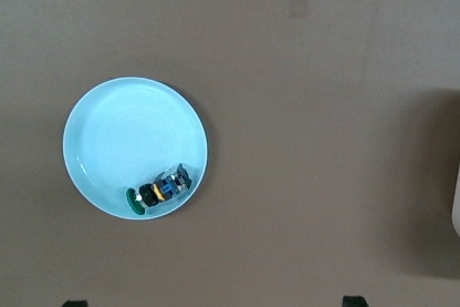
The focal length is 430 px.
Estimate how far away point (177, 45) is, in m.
0.539
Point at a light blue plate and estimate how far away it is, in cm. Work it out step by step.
Position in the image: (133, 128)
Opposite edges: (63, 149), (206, 149)
Apparent span = 206 - 63 = 143 px
True span ≈ 18.5 cm
Distance from the camera = focal length · true span / apparent span = 430 · 18.5 / 143 = 55.6 cm
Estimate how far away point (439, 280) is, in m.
0.591
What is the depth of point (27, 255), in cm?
59.6
